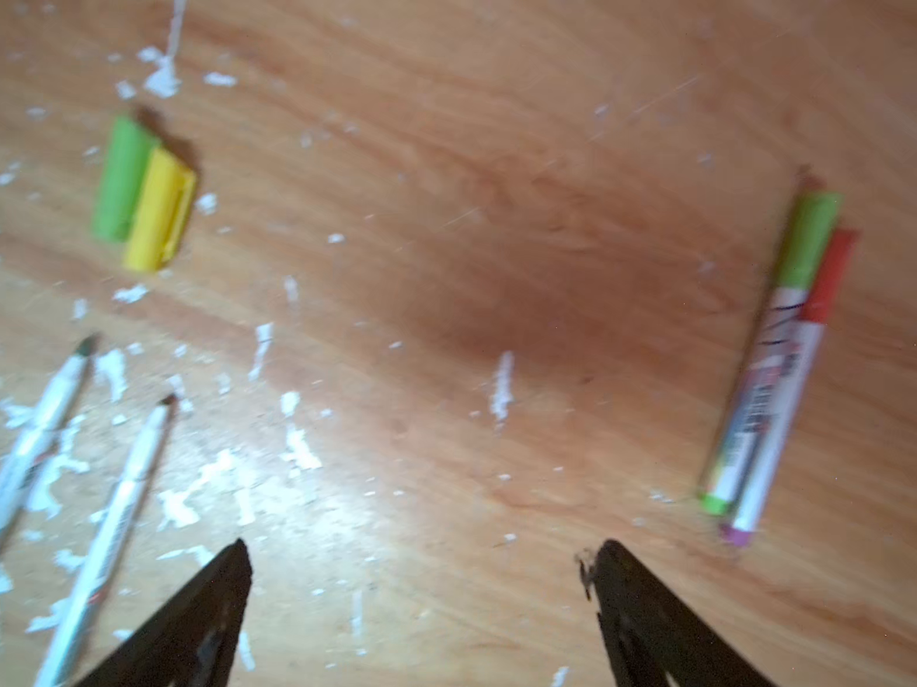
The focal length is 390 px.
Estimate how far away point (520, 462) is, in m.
0.18
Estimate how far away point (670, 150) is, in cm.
16.8
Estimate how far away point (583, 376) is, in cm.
17.6
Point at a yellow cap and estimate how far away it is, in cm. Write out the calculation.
Pixel: (168, 178)
Edge pixels: (146, 270), (176, 158)
Apparent size = sqrt((176 - 146)^2 + (270 - 158)^2) = 116 px
Physical size: about 4.0 cm
Distance = focal length * physical size / apparent size = 390 * 4.0 / 116 = 13.4 cm
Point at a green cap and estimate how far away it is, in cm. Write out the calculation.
Pixel: (133, 142)
Edge pixels: (102, 238), (139, 125)
Apparent size = sqrt((139 - 102)^2 + (238 - 125)^2) = 119 px
Physical size: about 4.1 cm
Distance = focal length * physical size / apparent size = 390 * 4.1 / 119 = 13.4 cm
